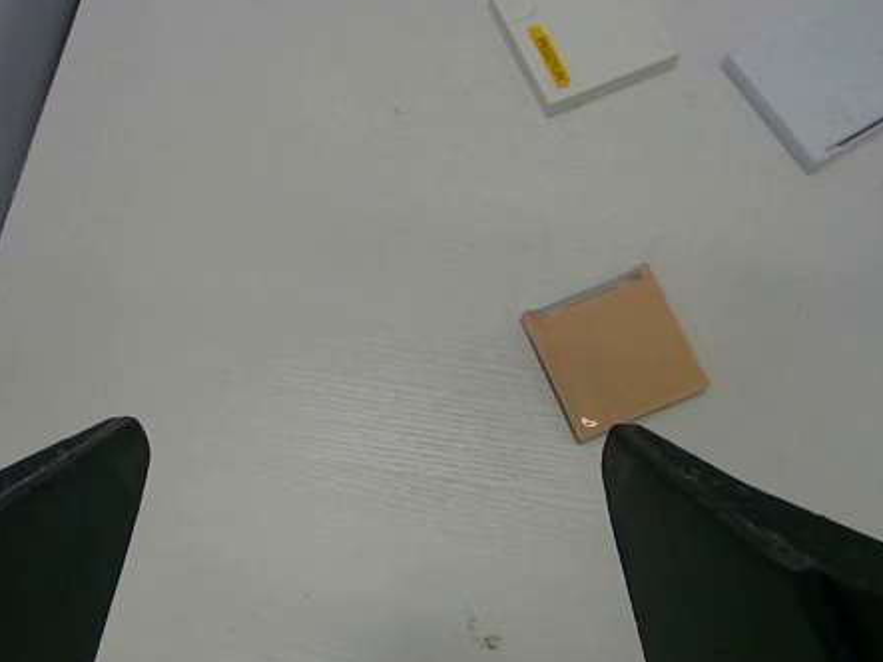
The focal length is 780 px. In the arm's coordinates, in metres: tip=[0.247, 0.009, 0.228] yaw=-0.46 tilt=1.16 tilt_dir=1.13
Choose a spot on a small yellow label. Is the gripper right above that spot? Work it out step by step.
Small yellow label: at (541, 36)
Going straight down, the gripper lands at: (410, 516)
Error right in the picture ≈ 0.069 m
Error up in the picture ≈ 0.245 m
Picture right, in the arm's axes = (cos(yaw), sin(yaw)) = (cos(-0.46), sin(-0.46)) = (0.896, -0.444)
Picture up, in the arm's axes = (-sin(yaw), cos(yaw)) = (0.444, 0.896)
Move = error right · picture right + error up · picture up = 0.069 · (0.896, -0.444) + 0.245 · (0.444, 0.896) = (0.171, 0.189) m
Target = tip + move = (0.247, 0.009) + (0.171, 0.189) = (0.418, 0.198) m
Length of the move = √(0.171² + 0.189²) = 0.255 m
Lined up (within 0.02 m)? 0.255 ≥ 0.02, so no
